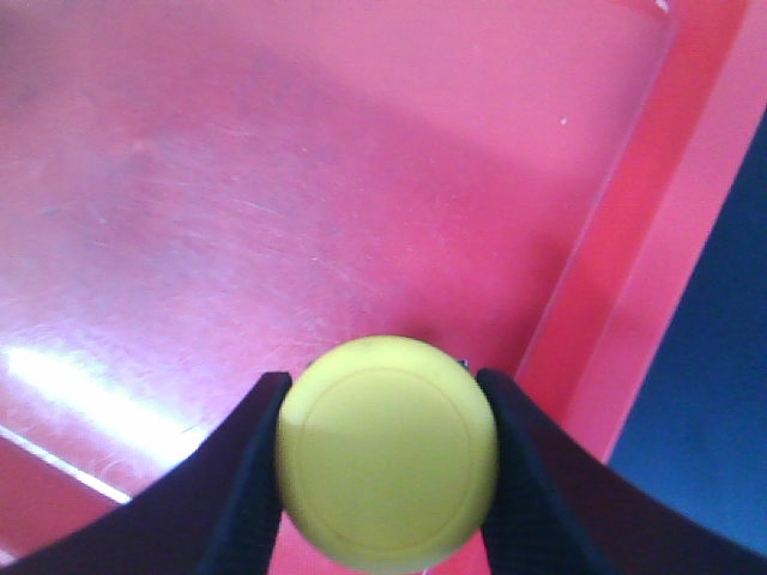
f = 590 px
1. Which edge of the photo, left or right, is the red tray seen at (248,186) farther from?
right
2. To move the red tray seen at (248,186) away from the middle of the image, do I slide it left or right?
left
